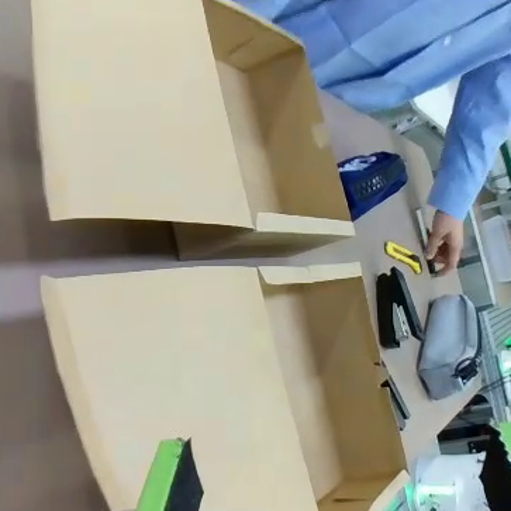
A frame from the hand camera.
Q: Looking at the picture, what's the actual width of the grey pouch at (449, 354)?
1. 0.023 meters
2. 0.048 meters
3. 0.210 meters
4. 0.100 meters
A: 4
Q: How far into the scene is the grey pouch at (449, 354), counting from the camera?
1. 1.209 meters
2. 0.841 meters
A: 2
